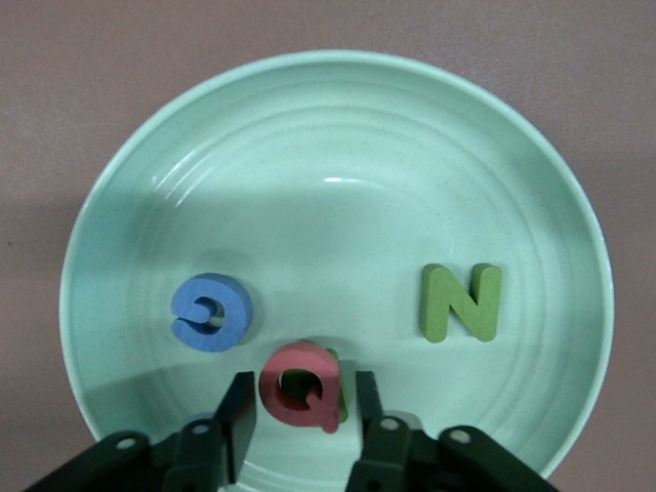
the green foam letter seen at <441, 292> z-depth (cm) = 15.4
